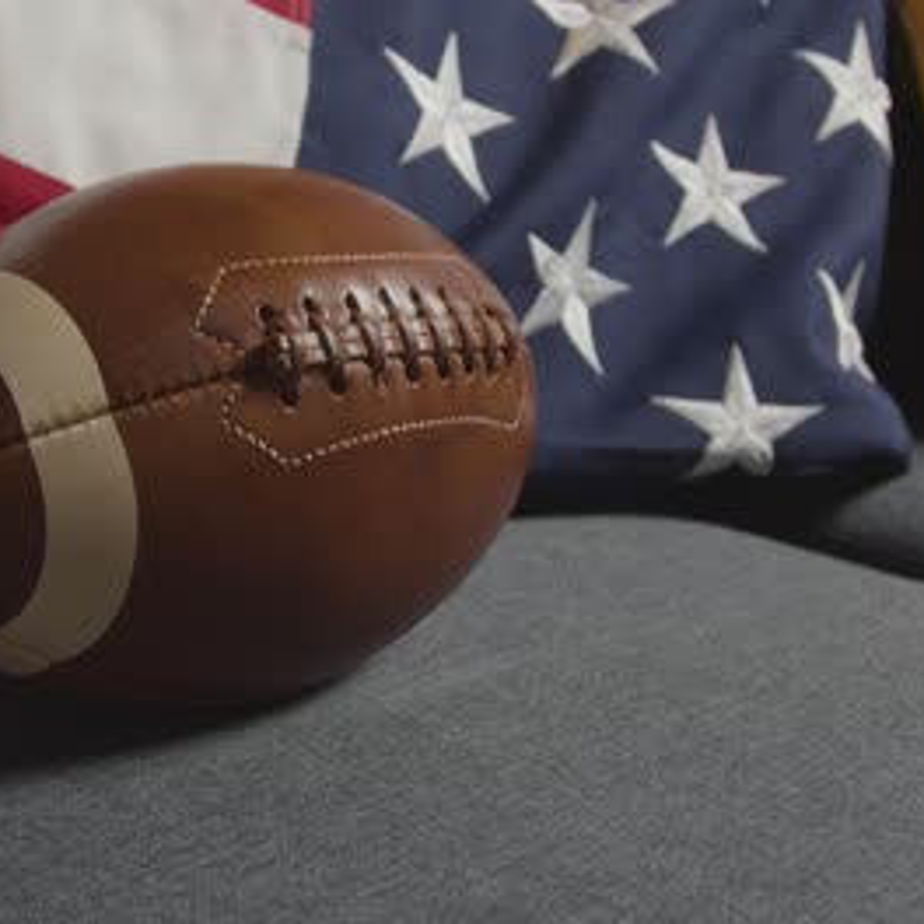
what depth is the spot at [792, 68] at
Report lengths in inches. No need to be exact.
Roughly 47 in

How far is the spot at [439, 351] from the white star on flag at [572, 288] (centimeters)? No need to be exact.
Roughly 33 cm

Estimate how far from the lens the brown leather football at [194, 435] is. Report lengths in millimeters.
Roughly 771 mm

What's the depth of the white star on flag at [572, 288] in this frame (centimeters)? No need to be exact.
Roughly 113 cm

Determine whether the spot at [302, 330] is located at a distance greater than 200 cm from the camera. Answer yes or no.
No

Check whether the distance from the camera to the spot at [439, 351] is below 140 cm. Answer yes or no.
Yes

